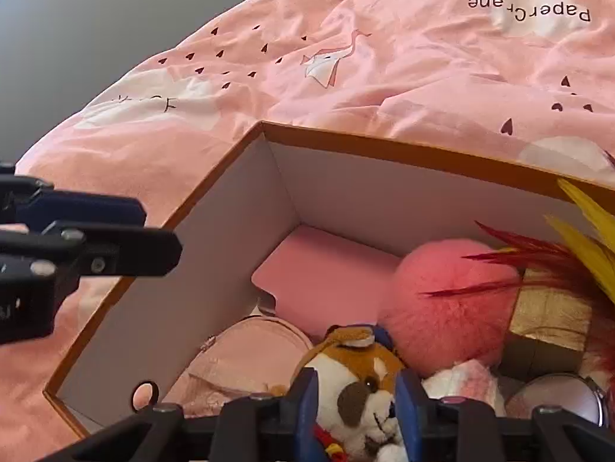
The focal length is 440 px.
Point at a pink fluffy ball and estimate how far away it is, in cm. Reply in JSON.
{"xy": [445, 301], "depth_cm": 22.2}
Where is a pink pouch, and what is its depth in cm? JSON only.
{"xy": [241, 355], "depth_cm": 26.9}
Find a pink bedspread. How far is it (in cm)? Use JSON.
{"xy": [483, 52], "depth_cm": 46.5}
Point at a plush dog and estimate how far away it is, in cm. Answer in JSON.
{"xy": [365, 383], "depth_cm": 21.1}
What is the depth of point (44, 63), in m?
1.041
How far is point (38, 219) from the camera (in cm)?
14.0
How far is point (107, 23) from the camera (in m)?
1.166
